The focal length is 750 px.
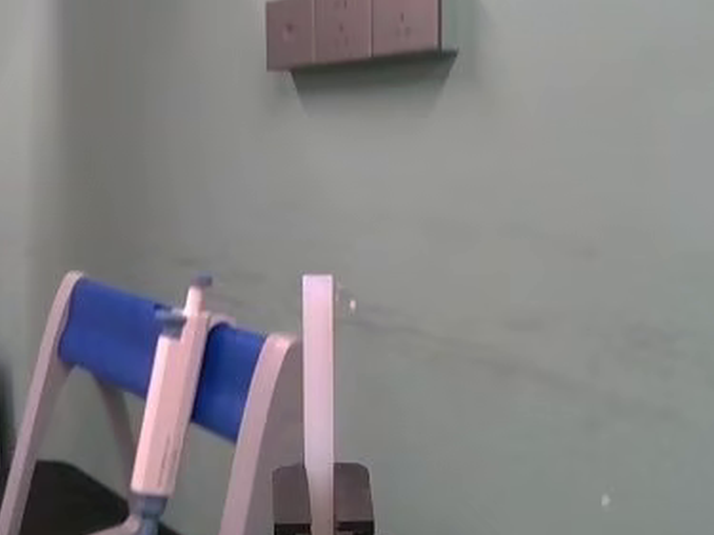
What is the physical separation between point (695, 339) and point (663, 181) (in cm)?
13.5

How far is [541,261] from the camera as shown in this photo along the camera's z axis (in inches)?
29.45

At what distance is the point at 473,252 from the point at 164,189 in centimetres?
55.5

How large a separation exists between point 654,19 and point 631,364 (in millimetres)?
301

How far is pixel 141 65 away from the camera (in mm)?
1148

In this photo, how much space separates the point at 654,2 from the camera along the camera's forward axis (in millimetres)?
650

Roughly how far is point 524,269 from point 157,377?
411 millimetres

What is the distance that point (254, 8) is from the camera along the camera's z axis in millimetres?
964

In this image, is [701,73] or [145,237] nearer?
[701,73]

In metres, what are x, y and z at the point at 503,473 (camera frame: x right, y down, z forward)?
(0.148, 0.211, 0.805)

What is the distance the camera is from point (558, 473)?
765 millimetres

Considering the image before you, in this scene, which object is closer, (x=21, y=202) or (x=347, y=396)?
(x=347, y=396)

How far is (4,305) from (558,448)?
1.289 meters

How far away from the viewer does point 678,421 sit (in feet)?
2.242

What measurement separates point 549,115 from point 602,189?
0.283 feet

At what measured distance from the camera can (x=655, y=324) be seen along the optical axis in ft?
2.250

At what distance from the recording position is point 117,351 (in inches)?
22.67

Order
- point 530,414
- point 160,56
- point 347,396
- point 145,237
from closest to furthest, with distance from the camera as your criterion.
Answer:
point 530,414 < point 347,396 < point 160,56 < point 145,237

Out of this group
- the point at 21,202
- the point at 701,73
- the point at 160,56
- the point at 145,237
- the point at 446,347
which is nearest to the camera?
the point at 701,73

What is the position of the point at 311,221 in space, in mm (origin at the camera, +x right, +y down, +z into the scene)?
(-59, -58, 943)

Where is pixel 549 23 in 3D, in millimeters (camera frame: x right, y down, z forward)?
(179, -229, 711)

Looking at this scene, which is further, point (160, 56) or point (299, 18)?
point (160, 56)

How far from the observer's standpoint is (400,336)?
0.870 m
